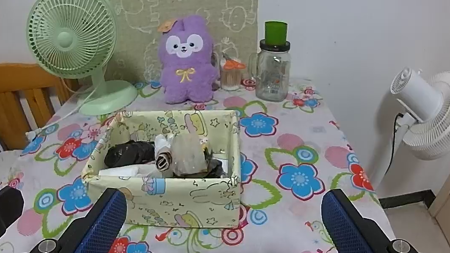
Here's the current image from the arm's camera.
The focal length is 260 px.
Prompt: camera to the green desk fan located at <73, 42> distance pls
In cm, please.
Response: Estimated at 45.4 centimeters.

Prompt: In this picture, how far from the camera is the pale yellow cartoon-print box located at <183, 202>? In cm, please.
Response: It's 29.7 centimeters away.

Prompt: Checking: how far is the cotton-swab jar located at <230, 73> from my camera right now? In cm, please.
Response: 65.5 centimeters or so.

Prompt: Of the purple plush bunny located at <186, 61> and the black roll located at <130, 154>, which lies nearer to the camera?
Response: It's the black roll.

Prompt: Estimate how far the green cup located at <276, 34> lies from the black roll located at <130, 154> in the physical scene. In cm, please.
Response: They're about 40.3 centimeters apart.

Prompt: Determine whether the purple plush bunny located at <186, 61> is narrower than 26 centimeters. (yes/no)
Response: Yes

